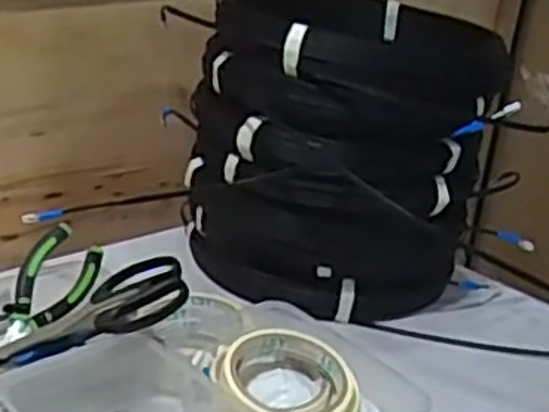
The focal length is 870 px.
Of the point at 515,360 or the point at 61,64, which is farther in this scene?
the point at 61,64

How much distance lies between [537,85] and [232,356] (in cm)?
107.5

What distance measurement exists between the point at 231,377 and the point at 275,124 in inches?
9.94

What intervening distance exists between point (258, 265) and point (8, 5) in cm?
36.2

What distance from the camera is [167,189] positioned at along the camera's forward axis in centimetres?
110.6

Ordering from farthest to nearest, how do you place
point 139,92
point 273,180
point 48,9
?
point 139,92 → point 48,9 → point 273,180

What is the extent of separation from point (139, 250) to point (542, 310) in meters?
0.42

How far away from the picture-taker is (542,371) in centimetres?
79.2

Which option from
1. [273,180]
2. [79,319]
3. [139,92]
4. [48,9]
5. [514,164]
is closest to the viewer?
[79,319]

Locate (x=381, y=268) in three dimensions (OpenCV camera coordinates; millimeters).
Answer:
(104, 61, 844)

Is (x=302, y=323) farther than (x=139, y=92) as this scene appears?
No

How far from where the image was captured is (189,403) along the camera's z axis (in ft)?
2.15

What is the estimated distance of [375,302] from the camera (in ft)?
2.75

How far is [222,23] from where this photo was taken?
2.699 feet

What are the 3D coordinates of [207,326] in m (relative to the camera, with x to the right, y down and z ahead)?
(-0.056, 0.101, 0.727)

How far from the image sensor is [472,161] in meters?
0.83

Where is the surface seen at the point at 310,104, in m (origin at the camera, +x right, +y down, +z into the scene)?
(0.030, -0.085, 0.737)

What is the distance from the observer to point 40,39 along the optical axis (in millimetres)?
930

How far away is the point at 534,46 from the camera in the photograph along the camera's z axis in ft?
4.91

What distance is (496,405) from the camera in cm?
73.3

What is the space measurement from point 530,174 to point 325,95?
0.91 meters

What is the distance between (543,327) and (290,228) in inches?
11.63

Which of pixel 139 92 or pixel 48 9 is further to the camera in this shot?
pixel 139 92
